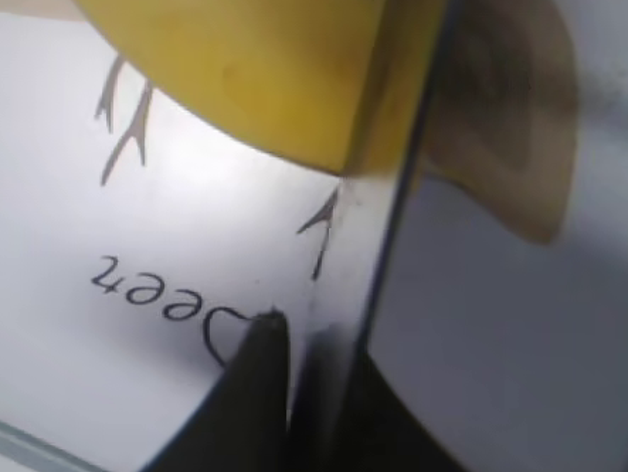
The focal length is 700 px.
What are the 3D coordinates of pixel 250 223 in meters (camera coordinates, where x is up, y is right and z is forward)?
(0.003, -0.014, 0.153)

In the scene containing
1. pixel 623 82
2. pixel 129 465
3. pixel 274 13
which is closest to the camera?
pixel 274 13

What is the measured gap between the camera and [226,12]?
0.384ft

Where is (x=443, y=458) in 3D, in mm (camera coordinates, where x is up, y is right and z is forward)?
(-24, 14, 80)

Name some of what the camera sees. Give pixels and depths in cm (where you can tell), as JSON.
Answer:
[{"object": "banana", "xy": [213, 23], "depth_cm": 11.8}, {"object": "blade", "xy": [389, 121]}]

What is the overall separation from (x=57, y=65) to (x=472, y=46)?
9.0cm

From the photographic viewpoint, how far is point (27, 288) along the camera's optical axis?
15.9 centimetres

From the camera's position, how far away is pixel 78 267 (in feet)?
0.52

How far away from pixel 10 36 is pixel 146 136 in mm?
37

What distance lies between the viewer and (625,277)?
0.15 metres

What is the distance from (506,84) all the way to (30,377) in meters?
0.12

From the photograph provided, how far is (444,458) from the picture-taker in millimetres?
80

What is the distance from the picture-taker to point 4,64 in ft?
0.49

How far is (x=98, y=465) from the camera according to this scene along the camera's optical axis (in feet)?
0.55

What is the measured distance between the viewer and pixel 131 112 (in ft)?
0.49

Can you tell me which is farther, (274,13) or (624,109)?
(624,109)

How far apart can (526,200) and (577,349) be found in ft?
0.11

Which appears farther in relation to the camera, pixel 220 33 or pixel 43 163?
pixel 43 163
